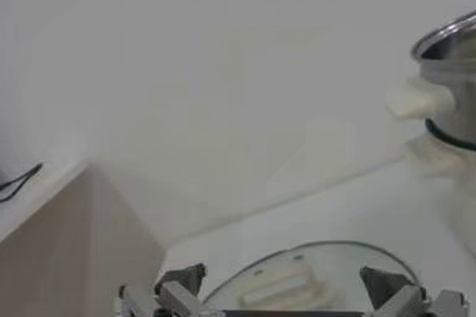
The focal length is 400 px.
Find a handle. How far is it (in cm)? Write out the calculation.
Position in the image: (420, 99)
Endpoints: (385, 100), (451, 94)
Span in pixels = sqrt((451 - 385)**2 + (100 - 94)**2) = 66 px
True span ~ 5.9 cm
Distance = focal length * true span / span in pixels = 400 * 5.9 / 66 = 35.8 cm
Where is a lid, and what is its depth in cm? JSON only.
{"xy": [304, 278], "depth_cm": 40.6}
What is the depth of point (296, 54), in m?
0.623
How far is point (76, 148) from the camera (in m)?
0.675
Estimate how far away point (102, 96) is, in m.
0.646
